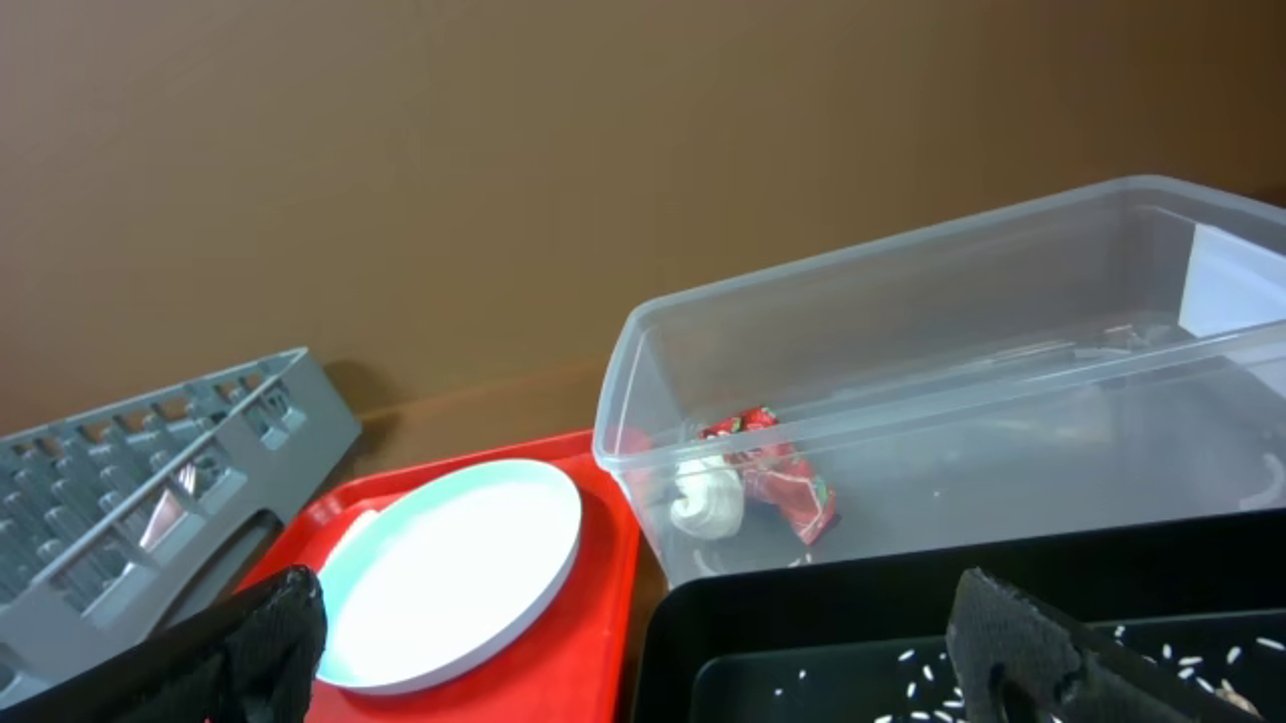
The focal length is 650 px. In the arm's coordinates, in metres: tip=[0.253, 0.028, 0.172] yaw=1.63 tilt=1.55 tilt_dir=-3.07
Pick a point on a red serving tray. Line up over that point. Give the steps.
Red serving tray: at (551, 679)
Going straight down, the gripper lands: below the picture
Gap right in the picture ≈ -0.104 m
Gap up in the picture ≈ 0.145 m
Picture right, in the arm's axes = (cos(yaw), sin(yaw)) = (cos(1.63), sin(1.63)) = (-0.059, 0.998)
Picture up, in the arm's axes = (-sin(yaw), cos(yaw)) = (-0.998, -0.059)
Move = gap right * picture right + gap up * picture up = -0.104 * (-0.059, 0.998) + 0.145 * (-0.998, -0.059) = (-0.139, -0.112) m
Goal = tip + move = (0.253, 0.028) + (-0.139, -0.112) = (0.114, -0.084) m
Distance to move = sqrt((-0.139)^2 + (-0.112)^2) = 0.179 m
Lined up before the move (within 0.02 m)? 0.179 >= 0.02, so no
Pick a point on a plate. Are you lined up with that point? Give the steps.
Plate: at (445, 575)
Going straight down, the gripper lands: below the picture
Gap right in the picture ≈ -0.189 m
Gap up in the picture ≈ 0.241 m
Picture right, in the arm's axes = (cos(yaw), sin(yaw)) = (cos(1.63), sin(1.63)) = (-0.059, 0.998)
Picture up, in the arm's axes = (-sin(yaw), cos(yaw)) = (-0.998, -0.059)
Move = gap right * picture right + gap up * picture up = -0.189 * (-0.059, 0.998) + 0.241 * (-0.998, -0.059) = (-0.229, -0.203) m
Goal = tip + move = (0.253, 0.028) + (-0.229, -0.203) = (0.024, -0.175) m
Distance to move = sqrt((-0.229)^2 + (-0.203)^2) = 0.306 m
Lined up (within 0.02 m)? 0.306 >= 0.02, so no
